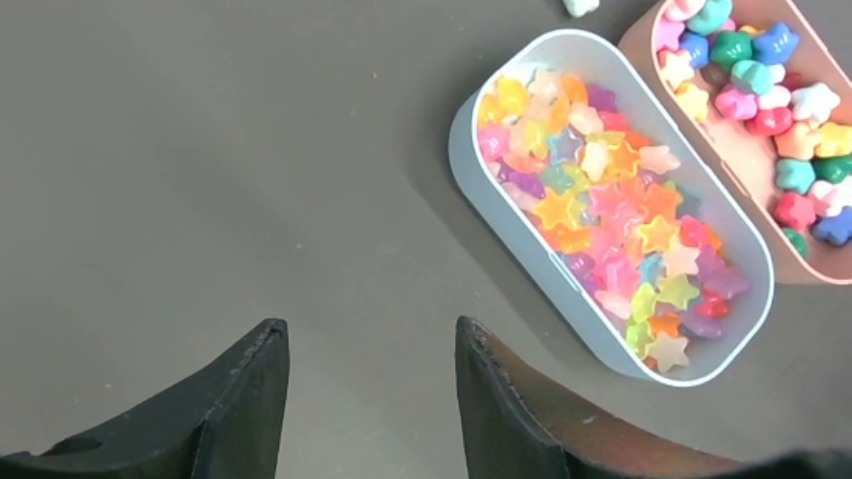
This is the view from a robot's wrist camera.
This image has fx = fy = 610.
**Question:** Quick check: fingertips to the pink tray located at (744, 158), along the approach axis, how far? (in centimetres) Return JSON.
**Answer:** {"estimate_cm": 20.0}

**Question:** Does the pink tray lie left or right of the jaws? Return JSON.
**Answer:** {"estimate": "right"}

